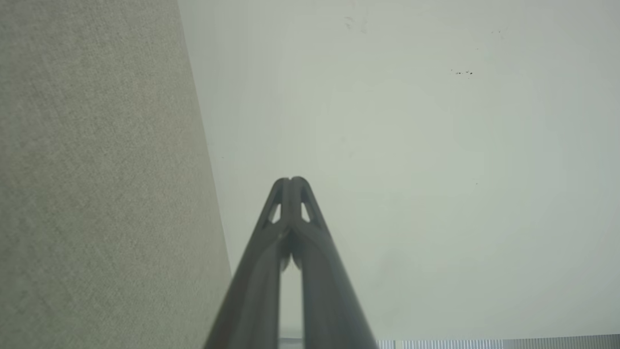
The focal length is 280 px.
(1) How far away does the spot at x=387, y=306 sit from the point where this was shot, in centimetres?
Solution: approximately 97.9 cm
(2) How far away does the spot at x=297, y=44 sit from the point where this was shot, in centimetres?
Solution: approximately 54.6 cm
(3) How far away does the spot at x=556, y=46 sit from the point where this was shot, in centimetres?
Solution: approximately 56.3 cm
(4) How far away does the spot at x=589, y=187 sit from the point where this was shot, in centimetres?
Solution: approximately 77.6 cm
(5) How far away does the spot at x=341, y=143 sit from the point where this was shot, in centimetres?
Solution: approximately 67.6 cm
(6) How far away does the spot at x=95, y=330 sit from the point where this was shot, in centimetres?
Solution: approximately 18.6 cm
